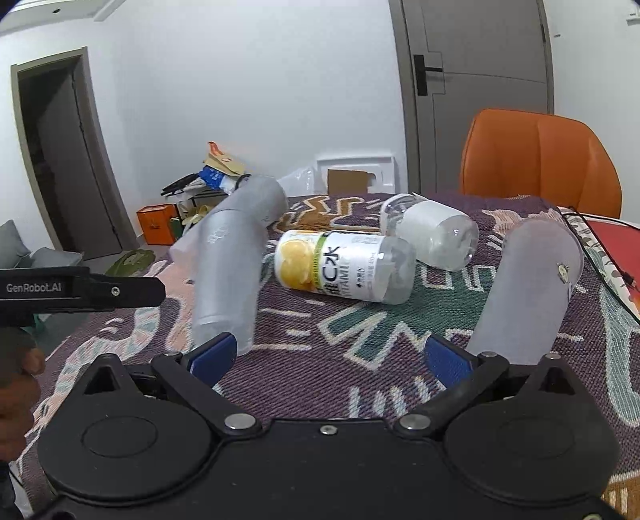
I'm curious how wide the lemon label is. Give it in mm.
58
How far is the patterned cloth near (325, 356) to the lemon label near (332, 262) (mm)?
81
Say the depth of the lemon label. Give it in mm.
260
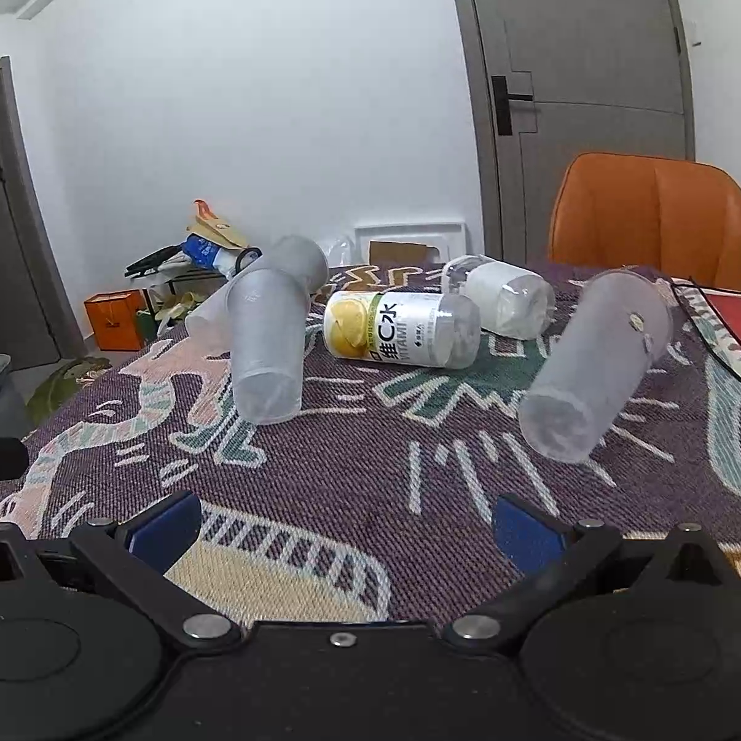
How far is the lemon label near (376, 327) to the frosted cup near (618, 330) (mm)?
190
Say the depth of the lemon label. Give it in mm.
371
